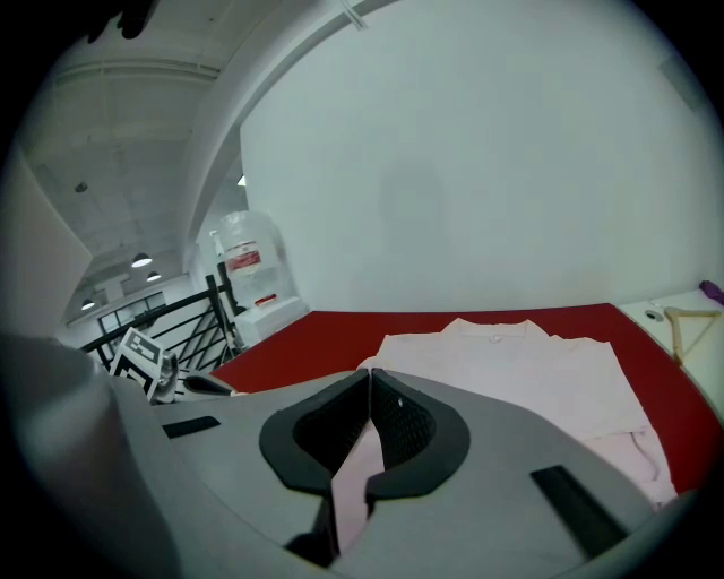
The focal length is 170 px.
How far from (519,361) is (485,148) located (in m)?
0.511

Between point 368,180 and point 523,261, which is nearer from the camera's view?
point 523,261

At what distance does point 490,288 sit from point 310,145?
845 mm

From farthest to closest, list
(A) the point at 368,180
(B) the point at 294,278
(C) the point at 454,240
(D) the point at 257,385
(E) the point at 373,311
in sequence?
(B) the point at 294,278 → (E) the point at 373,311 → (A) the point at 368,180 → (C) the point at 454,240 → (D) the point at 257,385

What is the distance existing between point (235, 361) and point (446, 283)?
0.745 meters

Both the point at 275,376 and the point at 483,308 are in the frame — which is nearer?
the point at 275,376

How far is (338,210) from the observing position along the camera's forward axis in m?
0.599

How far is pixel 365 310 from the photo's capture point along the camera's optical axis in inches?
26.61

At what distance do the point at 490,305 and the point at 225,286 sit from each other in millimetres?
2306

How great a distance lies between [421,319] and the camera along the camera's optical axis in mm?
513

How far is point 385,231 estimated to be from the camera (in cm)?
54.0

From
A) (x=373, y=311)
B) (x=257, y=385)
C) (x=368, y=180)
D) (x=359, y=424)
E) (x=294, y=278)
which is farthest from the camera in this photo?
(x=294, y=278)

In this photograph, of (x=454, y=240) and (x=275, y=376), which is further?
(x=454, y=240)

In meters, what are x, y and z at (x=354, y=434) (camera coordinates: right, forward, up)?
(-0.009, 0.085, -0.089)

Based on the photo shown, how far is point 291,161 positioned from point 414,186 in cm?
59.0

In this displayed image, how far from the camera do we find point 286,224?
2.489 ft

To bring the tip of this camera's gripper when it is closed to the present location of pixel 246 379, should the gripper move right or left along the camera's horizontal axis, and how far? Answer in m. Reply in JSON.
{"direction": "left", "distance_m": 0.332}

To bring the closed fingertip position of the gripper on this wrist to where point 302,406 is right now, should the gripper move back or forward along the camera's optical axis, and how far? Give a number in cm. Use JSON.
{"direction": "back", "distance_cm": 4.3}

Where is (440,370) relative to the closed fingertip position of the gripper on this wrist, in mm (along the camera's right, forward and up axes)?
(140, 183, -102)

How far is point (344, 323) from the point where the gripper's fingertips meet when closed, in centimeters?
52.0

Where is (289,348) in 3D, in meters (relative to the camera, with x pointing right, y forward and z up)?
(-0.263, 0.512, -0.200)

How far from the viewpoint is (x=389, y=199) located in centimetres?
50.0

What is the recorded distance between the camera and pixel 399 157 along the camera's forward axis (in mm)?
440

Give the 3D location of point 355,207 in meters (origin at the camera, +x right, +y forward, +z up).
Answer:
(-0.048, 0.563, 0.280)

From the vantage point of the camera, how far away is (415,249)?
51.1 centimetres

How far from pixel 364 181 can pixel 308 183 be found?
27.5cm

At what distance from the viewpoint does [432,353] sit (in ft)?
1.118
